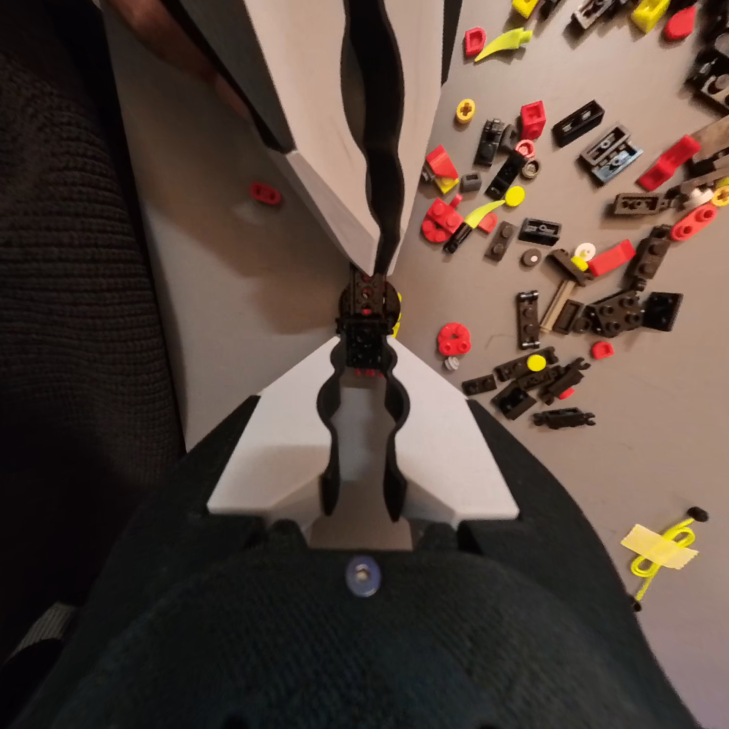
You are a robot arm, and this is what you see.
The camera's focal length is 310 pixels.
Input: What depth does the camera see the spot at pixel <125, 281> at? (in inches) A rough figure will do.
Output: It's roughly 6 inches from the lens.
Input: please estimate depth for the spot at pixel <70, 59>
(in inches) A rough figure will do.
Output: I'd say 6 inches.
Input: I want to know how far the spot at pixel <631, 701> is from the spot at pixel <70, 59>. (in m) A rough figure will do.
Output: ~0.28 meters
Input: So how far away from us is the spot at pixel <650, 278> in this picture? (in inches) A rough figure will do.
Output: Somewhere near 5 inches.
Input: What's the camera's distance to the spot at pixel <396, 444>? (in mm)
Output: It's roughly 79 millimeters from the lens.
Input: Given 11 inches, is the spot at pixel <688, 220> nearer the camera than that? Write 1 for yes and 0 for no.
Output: 1
